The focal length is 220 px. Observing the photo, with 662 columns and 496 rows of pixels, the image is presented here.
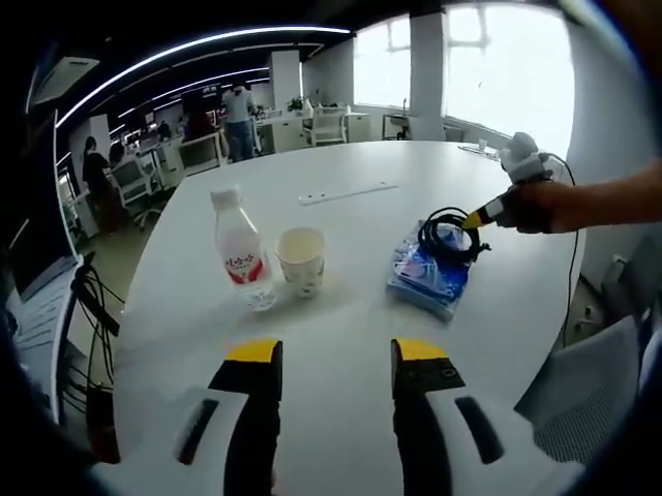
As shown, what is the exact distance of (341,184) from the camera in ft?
2.027

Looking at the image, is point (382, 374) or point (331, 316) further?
point (331, 316)

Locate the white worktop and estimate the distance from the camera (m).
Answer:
[352,310], 0.284 m

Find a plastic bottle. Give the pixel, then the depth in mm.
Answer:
(239,251), 216 mm

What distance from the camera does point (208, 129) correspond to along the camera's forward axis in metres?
1.513

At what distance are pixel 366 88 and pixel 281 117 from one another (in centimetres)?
189.4

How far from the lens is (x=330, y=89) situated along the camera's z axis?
15.381ft

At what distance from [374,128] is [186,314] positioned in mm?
4233

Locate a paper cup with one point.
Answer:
[301, 258]

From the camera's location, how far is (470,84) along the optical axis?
5.826 ft

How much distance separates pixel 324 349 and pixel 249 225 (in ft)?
0.542

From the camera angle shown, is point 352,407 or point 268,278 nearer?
point 352,407

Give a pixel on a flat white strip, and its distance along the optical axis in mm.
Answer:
(348, 193), 569 mm

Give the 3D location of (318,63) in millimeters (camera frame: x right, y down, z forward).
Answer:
(-552, -5257, 4651)

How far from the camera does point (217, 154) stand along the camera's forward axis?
5.583 ft

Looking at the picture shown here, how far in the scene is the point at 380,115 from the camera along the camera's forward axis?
3.560 metres

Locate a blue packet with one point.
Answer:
[430, 271]

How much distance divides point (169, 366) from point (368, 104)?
4.740m

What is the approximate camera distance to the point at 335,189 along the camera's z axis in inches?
23.16

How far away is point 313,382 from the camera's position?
8.08 inches

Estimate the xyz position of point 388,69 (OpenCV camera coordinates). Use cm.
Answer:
(91.6, -315.8, 289.1)

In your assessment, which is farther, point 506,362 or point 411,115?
point 411,115
